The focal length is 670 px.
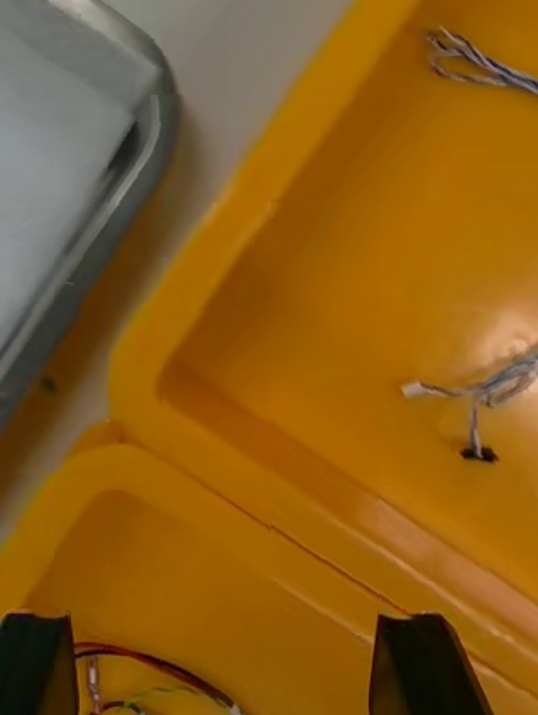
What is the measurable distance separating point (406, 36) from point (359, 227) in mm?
80

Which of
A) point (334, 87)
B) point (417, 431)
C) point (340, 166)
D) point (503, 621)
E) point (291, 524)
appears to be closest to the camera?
point (334, 87)

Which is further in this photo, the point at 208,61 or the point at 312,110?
the point at 208,61

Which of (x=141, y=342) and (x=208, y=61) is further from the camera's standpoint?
(x=208, y=61)

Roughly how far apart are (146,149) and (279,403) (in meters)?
0.116

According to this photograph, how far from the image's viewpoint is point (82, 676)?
0.286 meters

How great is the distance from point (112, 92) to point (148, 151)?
38mm

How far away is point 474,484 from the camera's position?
0.302 metres

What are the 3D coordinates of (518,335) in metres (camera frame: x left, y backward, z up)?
(-0.107, -0.294, 0.010)

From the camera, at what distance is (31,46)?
24.1 centimetres

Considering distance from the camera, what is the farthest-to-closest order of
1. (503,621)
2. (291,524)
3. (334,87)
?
(503,621)
(291,524)
(334,87)

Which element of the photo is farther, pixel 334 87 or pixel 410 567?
pixel 410 567

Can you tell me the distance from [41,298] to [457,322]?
0.562 feet

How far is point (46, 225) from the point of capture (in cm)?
25.2

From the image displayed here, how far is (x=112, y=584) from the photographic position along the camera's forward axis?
0.927 feet

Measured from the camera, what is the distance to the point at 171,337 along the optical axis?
207 millimetres

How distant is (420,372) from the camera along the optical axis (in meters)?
0.290

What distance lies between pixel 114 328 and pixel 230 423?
2.54 inches

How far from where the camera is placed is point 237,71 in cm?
26.0

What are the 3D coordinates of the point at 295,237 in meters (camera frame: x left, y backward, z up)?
(-0.011, -0.273, 0.050)

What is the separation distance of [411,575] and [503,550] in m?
0.093

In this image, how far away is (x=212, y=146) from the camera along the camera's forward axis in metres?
0.263

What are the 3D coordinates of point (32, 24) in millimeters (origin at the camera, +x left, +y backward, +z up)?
(90, -240, 127)
